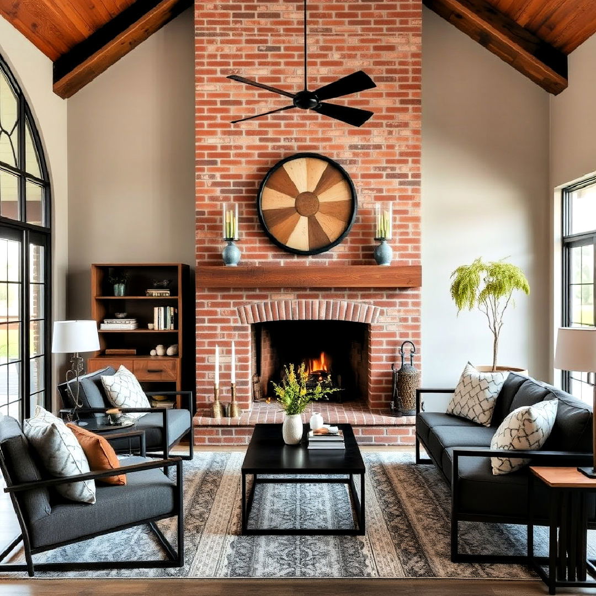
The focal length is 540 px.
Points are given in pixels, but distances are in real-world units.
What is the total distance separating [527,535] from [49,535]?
2581mm

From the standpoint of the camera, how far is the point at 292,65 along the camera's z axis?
5195 mm

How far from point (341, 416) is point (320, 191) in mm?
2173

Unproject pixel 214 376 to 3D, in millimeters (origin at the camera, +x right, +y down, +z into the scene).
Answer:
(-813, 765, 5281)

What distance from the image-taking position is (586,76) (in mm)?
4730

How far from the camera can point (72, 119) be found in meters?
5.71

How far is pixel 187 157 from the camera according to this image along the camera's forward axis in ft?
18.7

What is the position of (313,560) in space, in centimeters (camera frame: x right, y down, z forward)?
(8, 143, 293)

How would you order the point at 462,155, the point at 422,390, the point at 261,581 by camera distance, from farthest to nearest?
the point at 462,155 → the point at 422,390 → the point at 261,581

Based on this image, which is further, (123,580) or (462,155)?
(462,155)

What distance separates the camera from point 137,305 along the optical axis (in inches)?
227

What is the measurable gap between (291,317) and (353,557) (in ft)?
8.61

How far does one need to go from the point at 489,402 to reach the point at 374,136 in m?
2.73

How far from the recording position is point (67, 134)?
18.8ft

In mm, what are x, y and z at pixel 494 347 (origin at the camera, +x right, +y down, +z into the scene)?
(1879, 473, 5164)

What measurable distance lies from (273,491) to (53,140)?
4025 mm

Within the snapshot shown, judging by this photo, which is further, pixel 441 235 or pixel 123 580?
pixel 441 235

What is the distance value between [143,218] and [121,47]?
1.71 meters

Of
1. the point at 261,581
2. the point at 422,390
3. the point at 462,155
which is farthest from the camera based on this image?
the point at 462,155

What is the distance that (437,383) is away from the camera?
18.5ft

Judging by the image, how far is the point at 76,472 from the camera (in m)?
2.69

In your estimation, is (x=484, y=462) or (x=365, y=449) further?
(x=365, y=449)

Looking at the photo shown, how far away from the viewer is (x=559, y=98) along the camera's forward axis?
5.34 m
